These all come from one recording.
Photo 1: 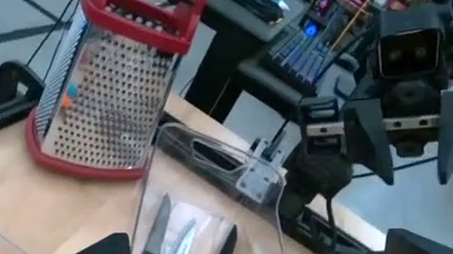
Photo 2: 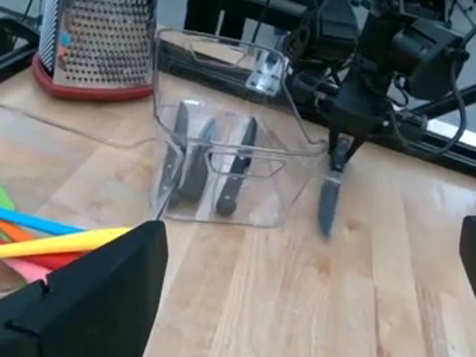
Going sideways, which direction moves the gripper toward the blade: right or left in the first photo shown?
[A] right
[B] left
[B] left
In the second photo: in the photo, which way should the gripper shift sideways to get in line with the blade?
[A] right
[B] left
[A] right
